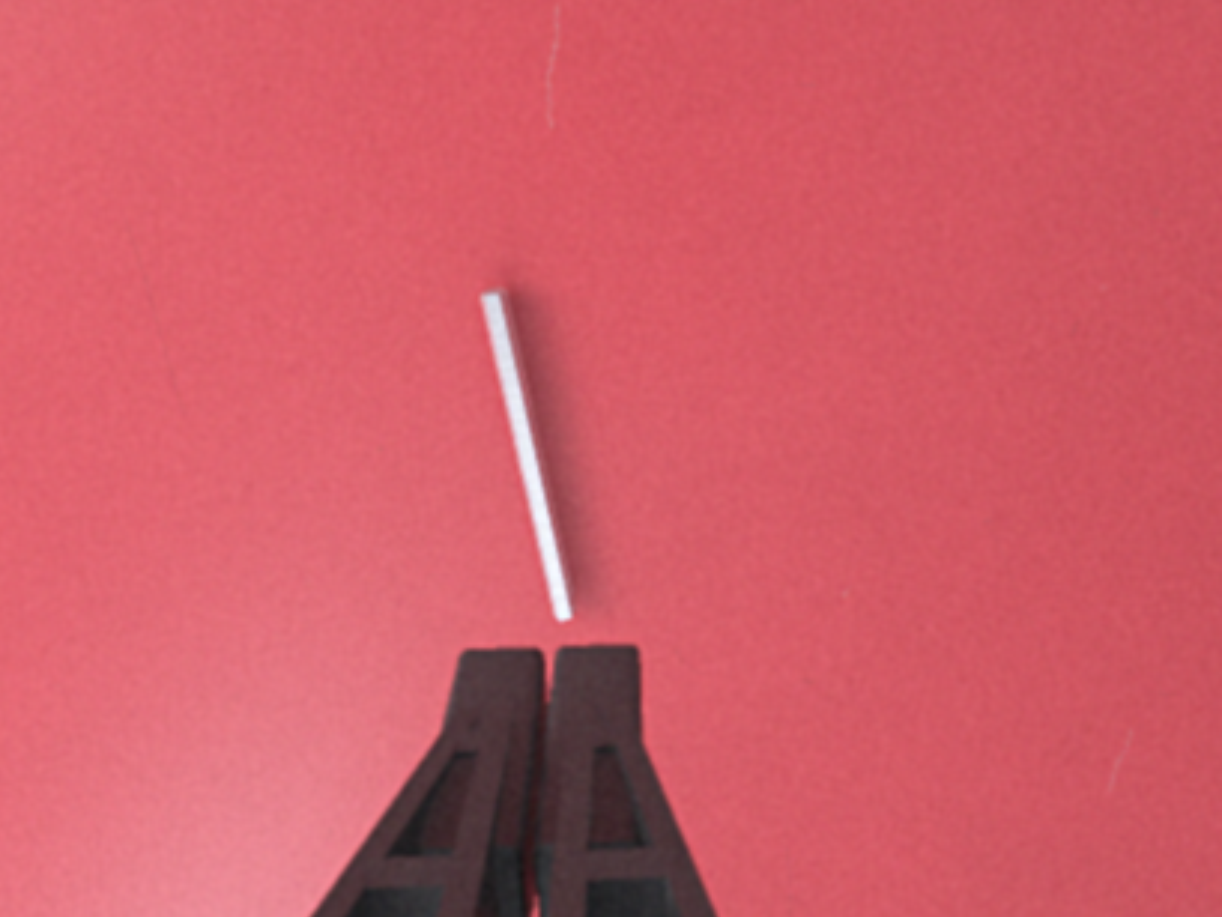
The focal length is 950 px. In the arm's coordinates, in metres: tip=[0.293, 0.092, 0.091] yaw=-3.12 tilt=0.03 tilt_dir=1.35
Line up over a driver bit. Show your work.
Driver bit: pixel (530, 449)
Spot straight below the gripper: (582, 405)
Offset right in the image ≈ -0.009 m
Offset up in the image ≈ -0.007 m
Image right, in the arm's axes = (cos(yaw), sin(yaw)) = (cos(-3.12), sin(-3.12)) = (-1.000, -0.022)
Image up, in the arm's axes = (-sin(yaw), cos(yaw)) = (0.022, -1.000)
Move = offset right × image right + offset up × image up = -0.009 × (-1.000, -0.022) + (-0.007) × (0.022, -1.000) = (0.009, 0.007) m
Target = tip + move = (0.293, 0.092) + (0.009, 0.007) = (0.302, 0.099) m
Distance to move = √(0.009² + 0.007²) = 0.011 m
Lined up to begin with (within 0.02 m)? 0.011 < 0.02, so yes
